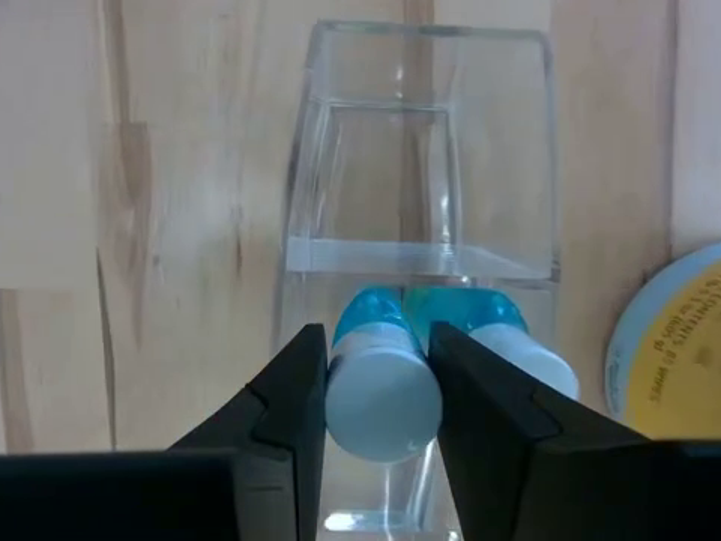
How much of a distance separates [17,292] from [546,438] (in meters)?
0.204

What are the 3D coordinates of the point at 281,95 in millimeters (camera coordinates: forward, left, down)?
(186, 31, -67)

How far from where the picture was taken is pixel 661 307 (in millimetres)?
187

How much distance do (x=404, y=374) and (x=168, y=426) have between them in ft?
0.499

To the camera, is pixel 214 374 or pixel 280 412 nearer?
pixel 280 412

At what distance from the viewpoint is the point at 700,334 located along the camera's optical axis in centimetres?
16.4

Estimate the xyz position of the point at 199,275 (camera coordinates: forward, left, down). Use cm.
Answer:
(19.4, 6.5, 0.2)

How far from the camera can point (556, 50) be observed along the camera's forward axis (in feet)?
0.630

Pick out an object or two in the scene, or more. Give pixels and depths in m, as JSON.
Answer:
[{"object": "white cap", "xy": [383, 392], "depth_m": 0.086}, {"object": "toothbrushing station", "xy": [419, 196], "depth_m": 0.195}]

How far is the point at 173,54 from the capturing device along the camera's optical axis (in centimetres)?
18.1

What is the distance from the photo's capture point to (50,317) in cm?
19.1

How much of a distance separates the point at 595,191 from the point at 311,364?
0.164 meters

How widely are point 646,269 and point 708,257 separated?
2.1 cm

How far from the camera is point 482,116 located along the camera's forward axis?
0.632 ft

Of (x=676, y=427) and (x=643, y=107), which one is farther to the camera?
(x=643, y=107)

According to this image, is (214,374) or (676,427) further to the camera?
(214,374)

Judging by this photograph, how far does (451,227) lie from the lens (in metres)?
0.199

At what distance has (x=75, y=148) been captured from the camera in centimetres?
18.2
